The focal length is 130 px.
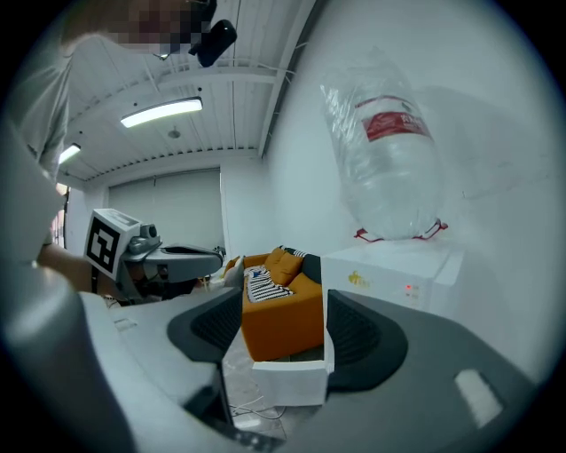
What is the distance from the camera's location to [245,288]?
1.275m

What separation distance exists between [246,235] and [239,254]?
1.301 feet

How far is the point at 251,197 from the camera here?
8.859 feet

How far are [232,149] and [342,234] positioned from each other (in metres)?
2.944

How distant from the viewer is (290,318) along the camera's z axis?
2.072ft

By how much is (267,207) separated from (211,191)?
1.325m

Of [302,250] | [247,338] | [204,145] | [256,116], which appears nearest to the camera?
[247,338]

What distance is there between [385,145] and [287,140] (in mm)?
1625

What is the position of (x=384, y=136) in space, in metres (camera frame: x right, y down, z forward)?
(0.184, -0.163, 0.178)

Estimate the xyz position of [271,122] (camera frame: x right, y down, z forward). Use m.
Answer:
(-0.209, -1.765, 1.920)

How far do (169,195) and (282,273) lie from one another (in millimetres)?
3097

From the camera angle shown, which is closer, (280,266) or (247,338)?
(247,338)

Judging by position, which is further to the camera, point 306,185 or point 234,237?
point 234,237

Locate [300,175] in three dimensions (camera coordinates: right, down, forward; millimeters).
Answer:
(179, -529, 1327)

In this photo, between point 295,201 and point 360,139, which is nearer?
point 360,139

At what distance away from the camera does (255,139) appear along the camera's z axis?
8.026 ft

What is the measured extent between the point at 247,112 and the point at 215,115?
529mm

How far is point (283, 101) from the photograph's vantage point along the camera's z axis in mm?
1448

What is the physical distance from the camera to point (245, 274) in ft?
5.725

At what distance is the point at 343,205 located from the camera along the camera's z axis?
789 mm

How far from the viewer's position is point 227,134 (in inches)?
84.36

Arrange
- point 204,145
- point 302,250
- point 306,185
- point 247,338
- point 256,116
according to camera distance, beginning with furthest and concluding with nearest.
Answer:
point 204,145 > point 256,116 > point 302,250 > point 306,185 > point 247,338

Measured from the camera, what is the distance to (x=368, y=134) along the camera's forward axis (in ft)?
0.651
